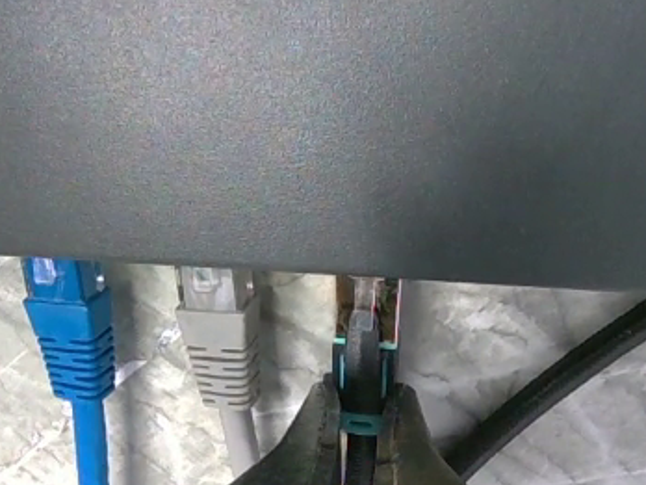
Which object lies further away from the lens, the spot at (201, 311) or the spot at (216, 114)? Tell me briefly.

The spot at (201, 311), it's more distant.

Please tell me the depth of the spot at (192, 432) as seen from the camera. Roughly is fine. Tell me briefly.

16 centimetres.

20 centimetres — is the spot at (427, 225) closer than that to the camera? Return a boolean.

true

Need the closer of the spot at (576, 435) and the spot at (164, 32) to the camera. Tell me briefly.

The spot at (164, 32) is nearer the lens.

Camera distance of the spot at (145, 39)? Roughly is fine. Tell me briefly.

Roughly 11 centimetres from the viewpoint.

How long would a straight line from the spot at (576, 435) to the spot at (201, 311) be? Roughly is fine. Tell me briefly.

8 centimetres

